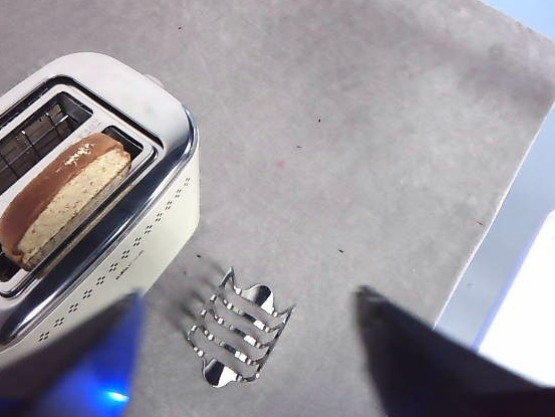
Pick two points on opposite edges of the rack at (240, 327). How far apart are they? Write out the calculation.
True size ≈ 11.5 cm
Edges: (208, 382), (260, 284)
Size in pixels = sqrt((260 - 208)^2 + (382 - 284)^2) = 111 px
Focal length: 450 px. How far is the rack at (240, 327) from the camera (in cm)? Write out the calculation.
Distance = focal length * true size / size in pixels = 450 * 11.5 / 111 = 46.6 cm
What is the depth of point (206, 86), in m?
0.625
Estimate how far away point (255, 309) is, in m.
0.496
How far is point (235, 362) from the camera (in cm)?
47.1
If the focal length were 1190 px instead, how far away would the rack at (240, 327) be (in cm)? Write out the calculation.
Distance = focal length * true size / size in pixels = 1190 * 11.5 / 111 = 123.3 cm
